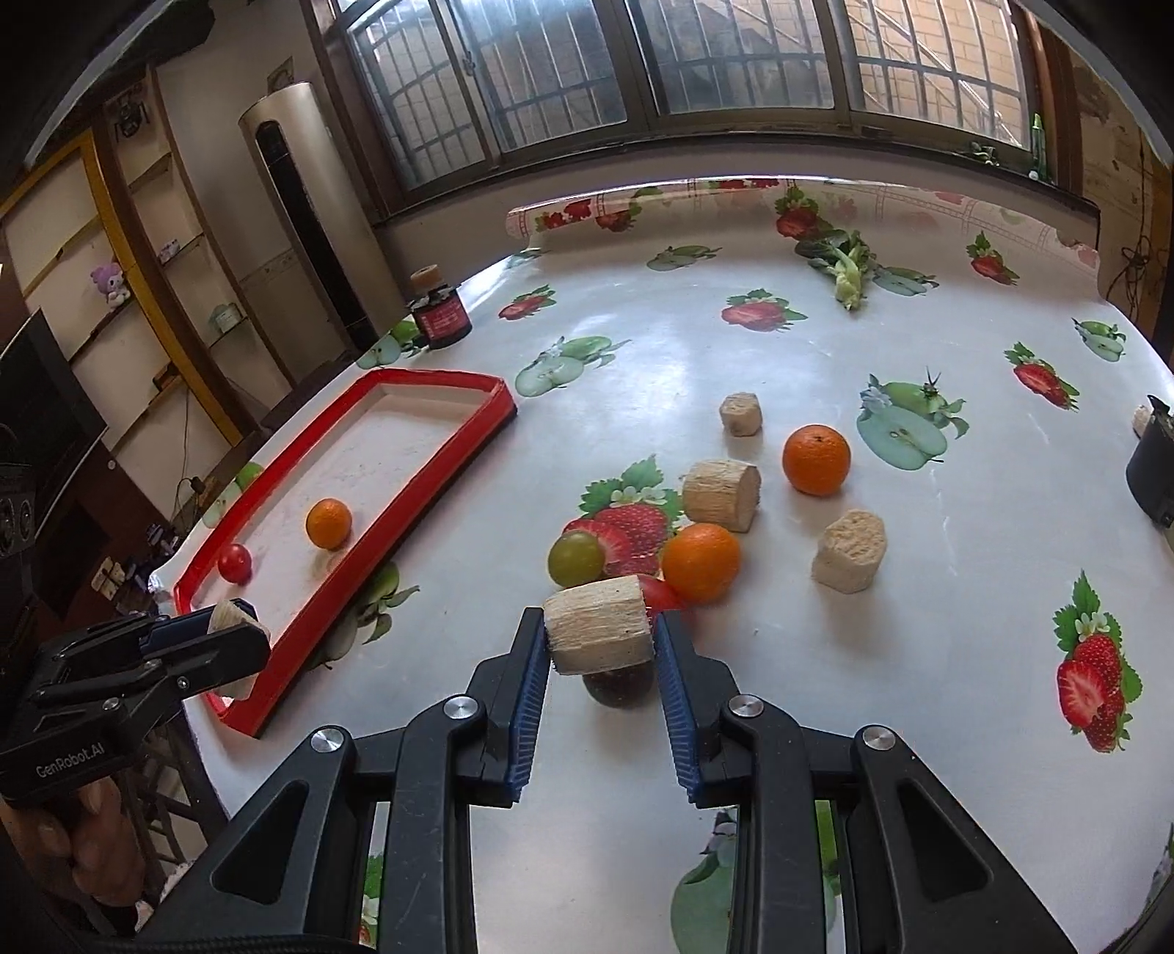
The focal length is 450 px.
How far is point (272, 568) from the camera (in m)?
0.282
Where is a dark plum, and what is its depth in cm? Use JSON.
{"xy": [621, 682], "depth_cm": 15.8}
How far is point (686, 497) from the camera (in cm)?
20.4
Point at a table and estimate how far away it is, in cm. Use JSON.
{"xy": [734, 366], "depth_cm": 30.5}
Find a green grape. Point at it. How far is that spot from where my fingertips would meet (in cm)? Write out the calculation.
Where the fingertips would meet: pixel (602, 629), depth ≈ 12.9 cm
Green grape: pixel (577, 557), depth ≈ 20.2 cm
Ahead = object depth - fingertip depth = 20.2 - 12.9 = 7.3 cm
Right of the fingertips ≈ -1.1 cm
Down from the fingertips ≈ -1.3 cm
Straight-line distance = sqrt(ahead^2 + right^2 + down^2) = sqrt(7.3^2 + (-1.1)^2 + (-1.3)^2) = 7.5 cm
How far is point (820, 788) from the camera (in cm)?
6.4
